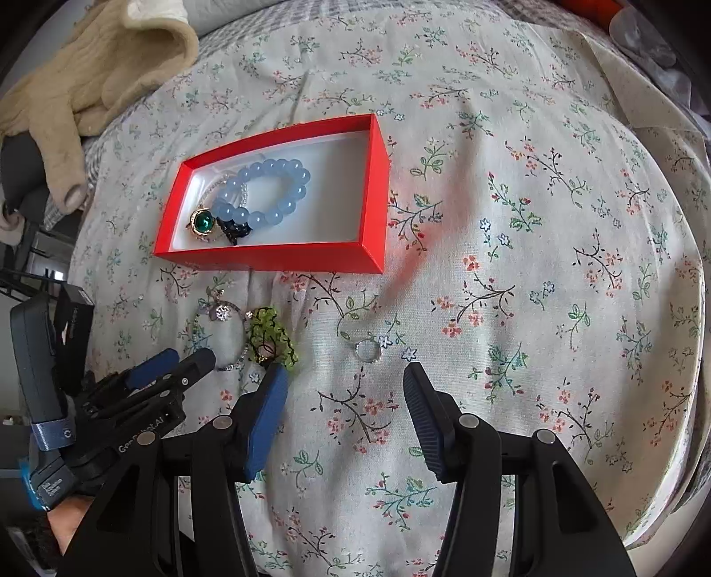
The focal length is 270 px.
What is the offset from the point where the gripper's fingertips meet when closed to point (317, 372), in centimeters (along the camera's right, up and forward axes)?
(-2.1, -1.3, 5.2)

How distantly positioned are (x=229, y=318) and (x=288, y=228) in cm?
9.7

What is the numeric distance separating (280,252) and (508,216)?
160mm

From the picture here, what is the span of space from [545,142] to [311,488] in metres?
0.34

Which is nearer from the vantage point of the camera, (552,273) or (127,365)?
(552,273)

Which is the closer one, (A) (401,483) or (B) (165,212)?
(A) (401,483)

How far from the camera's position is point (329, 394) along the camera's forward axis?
17.6cm

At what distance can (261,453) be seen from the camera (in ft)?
0.25

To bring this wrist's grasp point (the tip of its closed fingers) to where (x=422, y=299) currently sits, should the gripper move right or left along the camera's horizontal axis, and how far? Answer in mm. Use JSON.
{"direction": "right", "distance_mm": 47}

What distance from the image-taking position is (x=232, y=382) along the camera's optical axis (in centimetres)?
19.9

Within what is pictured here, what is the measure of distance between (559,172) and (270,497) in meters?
0.36

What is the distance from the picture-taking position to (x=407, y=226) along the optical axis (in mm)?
188

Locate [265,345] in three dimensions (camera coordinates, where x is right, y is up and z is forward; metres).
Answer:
(-0.061, -0.034, 0.195)

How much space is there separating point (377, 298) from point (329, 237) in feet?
0.18

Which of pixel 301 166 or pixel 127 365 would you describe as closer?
pixel 301 166

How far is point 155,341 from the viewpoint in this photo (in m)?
0.23

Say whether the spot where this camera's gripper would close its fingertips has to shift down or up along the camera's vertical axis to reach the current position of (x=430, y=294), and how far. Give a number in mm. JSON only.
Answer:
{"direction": "up", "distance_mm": 40}

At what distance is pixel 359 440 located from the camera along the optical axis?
0.525 feet

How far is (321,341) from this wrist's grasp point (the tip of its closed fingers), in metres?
0.06

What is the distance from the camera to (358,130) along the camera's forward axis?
15.6 centimetres

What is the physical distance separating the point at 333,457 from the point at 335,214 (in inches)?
6.07

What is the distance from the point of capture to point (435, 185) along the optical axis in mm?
187

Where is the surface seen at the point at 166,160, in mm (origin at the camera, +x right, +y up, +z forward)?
(-258, 200, 289)

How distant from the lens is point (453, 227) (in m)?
0.17

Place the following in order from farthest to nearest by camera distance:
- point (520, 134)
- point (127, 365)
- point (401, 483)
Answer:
point (127, 365) > point (520, 134) > point (401, 483)

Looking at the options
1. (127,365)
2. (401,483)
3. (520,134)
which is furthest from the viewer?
(127,365)

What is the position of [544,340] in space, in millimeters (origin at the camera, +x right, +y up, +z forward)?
(132, -27, 148)
